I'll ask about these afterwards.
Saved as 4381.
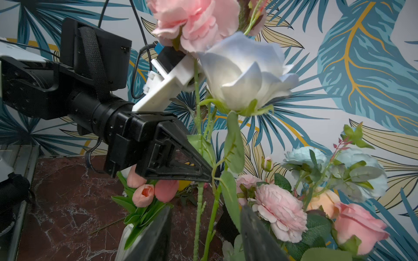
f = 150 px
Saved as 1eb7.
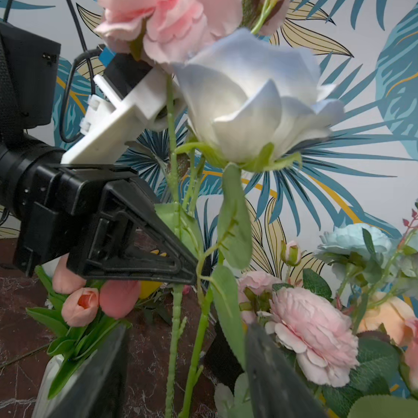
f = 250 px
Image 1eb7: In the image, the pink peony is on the right.
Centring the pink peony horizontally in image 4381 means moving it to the left.
